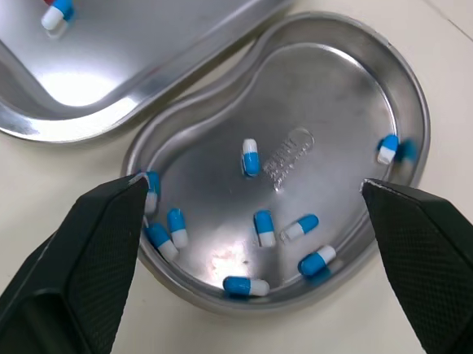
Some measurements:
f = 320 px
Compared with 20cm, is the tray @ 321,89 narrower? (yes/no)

Yes.

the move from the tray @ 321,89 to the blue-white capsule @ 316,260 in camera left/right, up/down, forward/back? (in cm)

1.4cm to the left, 9.4cm down and 4.2cm back.

